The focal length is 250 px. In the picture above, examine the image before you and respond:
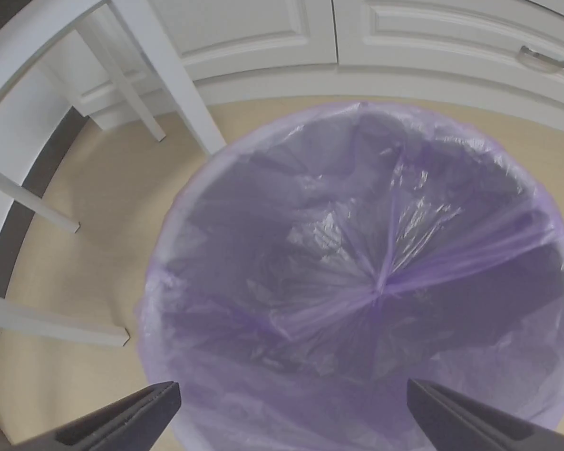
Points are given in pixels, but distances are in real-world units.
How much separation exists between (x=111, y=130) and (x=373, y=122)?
892mm

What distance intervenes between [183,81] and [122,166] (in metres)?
0.502

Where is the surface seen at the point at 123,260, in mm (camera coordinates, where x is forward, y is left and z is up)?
(451, 325, -63)

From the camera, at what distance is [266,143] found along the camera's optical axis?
0.154 m

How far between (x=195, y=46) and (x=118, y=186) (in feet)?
1.232

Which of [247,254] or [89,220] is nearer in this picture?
[247,254]

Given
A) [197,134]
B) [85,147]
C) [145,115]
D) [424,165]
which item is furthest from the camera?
[85,147]

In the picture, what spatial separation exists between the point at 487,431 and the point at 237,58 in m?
0.617

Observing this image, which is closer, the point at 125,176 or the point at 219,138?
the point at 219,138

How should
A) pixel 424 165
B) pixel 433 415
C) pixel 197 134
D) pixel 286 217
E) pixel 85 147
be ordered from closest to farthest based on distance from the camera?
pixel 433 415 → pixel 424 165 → pixel 286 217 → pixel 197 134 → pixel 85 147

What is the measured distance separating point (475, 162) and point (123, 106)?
851mm

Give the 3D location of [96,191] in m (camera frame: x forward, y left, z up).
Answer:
(0.585, 0.504, 0.107)

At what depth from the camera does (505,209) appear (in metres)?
0.117

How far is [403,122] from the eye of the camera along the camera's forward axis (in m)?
0.141

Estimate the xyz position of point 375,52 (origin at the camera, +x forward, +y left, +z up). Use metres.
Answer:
(0.409, -0.173, 0.334)

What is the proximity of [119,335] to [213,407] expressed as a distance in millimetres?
359

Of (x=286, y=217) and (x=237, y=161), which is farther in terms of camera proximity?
(x=286, y=217)

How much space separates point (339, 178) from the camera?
0.174 meters

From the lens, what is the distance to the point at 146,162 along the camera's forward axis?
57.5 centimetres

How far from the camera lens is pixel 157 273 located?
0.405 feet

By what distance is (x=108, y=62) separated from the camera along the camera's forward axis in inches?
15.57

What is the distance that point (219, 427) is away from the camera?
0.093 m

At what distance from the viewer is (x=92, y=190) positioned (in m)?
0.596
